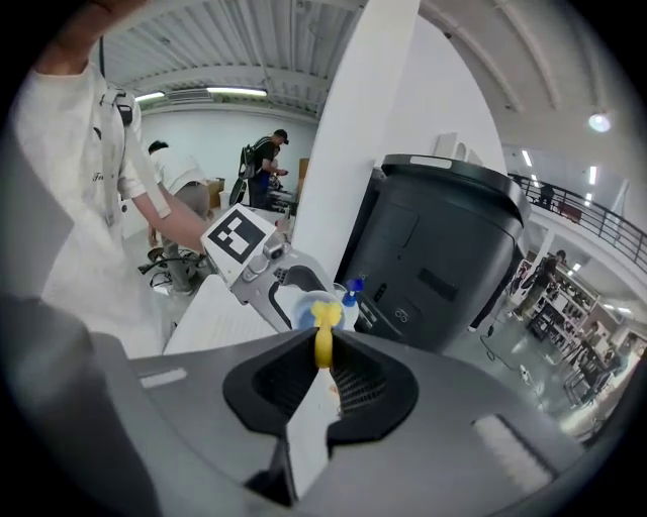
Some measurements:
Q: What's the camera depth reading for point column 207, row 325 (centimetres)? Leave out the unit.
A: 30.0
Q: At what distance from the camera does point column 284, row 136 appear (centimetres)? Leave out the unit.
A: 190.9
Q: Looking at this photo, what's the depth of point column 280, row 117 (centimetres)? Leave out the unit.
A: 277.6
Q: What distance is there between point column 227, row 248 and point column 207, row 325 (centimetres)? Leave out the unit.
A: 29.9
Q: I'm trying to tell which is farther from the camera, point column 347, row 147 or point column 436, row 182.
A: point column 347, row 147
